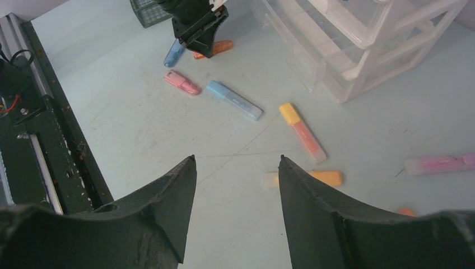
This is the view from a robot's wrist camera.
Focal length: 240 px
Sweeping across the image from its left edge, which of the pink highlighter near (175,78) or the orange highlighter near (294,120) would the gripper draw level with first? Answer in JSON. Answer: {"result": "the pink highlighter"}
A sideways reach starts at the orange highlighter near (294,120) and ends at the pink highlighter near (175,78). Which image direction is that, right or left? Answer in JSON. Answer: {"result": "left"}
